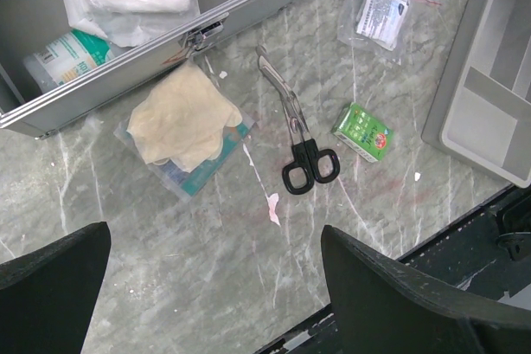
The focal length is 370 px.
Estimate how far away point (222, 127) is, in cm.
33.3
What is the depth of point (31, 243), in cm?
29.9
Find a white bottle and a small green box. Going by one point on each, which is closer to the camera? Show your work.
White bottle: pixel (78, 53), depth ≈ 25.6 cm
Small green box: pixel (361, 131), depth ≈ 36.3 cm
Depths: 25.6 < 36.3
Answer: white bottle
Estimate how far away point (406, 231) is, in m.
0.414
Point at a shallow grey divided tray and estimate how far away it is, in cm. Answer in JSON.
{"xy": [493, 106], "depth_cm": 43.4}
